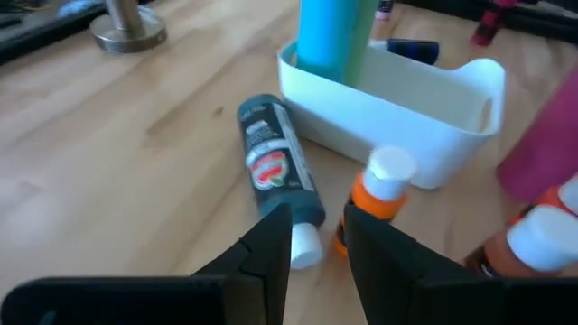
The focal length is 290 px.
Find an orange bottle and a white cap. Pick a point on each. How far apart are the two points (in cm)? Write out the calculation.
Orange bottle: pixel (377, 190), depth ≈ 17.0 cm
White cap: pixel (543, 236), depth ≈ 14.0 cm
Gap across the image ≈ 7.4 cm
Depth gap = 17.0 - 14.0 = 3.0 cm
Total distance = √(gap across the image² + depth gap²) = √(7.4² + 3.0²) = 8.0 cm
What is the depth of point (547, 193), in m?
0.193
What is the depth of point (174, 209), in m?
0.246
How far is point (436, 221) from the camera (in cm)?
25.7
